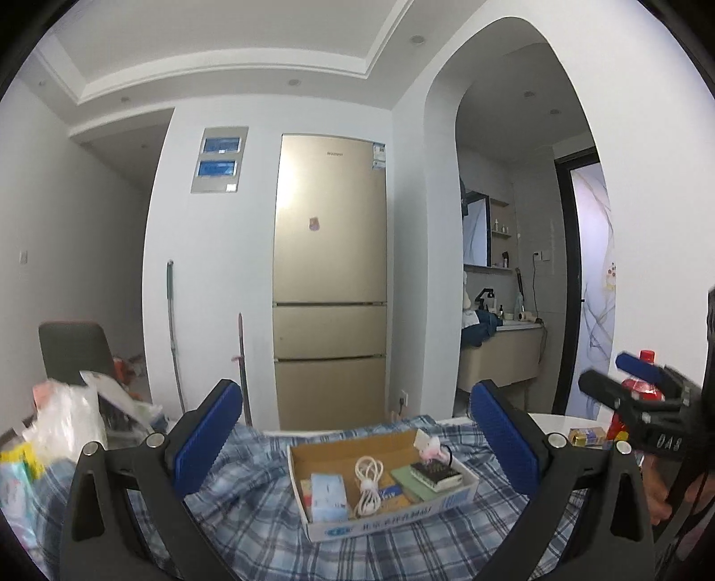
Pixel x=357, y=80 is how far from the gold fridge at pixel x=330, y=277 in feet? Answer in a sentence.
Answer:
The straight-line distance between the gold fridge at pixel x=330, y=277 and pixel x=357, y=80 is 4.7ft.
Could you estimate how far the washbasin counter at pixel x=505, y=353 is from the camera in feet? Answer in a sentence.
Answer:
The camera's distance to the washbasin counter at pixel x=505, y=353 comes out to 5.1ft.
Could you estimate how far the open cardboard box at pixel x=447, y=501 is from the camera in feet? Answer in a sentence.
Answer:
From the viewpoint of this photo, the open cardboard box at pixel x=447, y=501 is 0.9ft away.
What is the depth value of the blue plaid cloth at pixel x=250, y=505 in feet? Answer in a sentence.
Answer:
The camera's distance to the blue plaid cloth at pixel x=250, y=505 comes out to 0.9ft.
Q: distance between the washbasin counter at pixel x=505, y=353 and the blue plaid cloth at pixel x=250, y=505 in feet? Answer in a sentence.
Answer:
The actual distance between the washbasin counter at pixel x=505, y=353 and the blue plaid cloth at pixel x=250, y=505 is close to 5.6ft.
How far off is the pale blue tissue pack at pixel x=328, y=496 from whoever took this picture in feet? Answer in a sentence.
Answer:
The z-distance from the camera to the pale blue tissue pack at pixel x=328, y=496 is 0.9ft.
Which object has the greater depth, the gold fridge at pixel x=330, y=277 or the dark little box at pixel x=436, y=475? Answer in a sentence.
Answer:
Of the gold fridge at pixel x=330, y=277 and the dark little box at pixel x=436, y=475, the one farther from the camera is the gold fridge.
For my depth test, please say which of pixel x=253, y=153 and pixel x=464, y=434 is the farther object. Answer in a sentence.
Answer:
For pixel x=253, y=153 versus pixel x=464, y=434, the deeper object is pixel x=253, y=153.
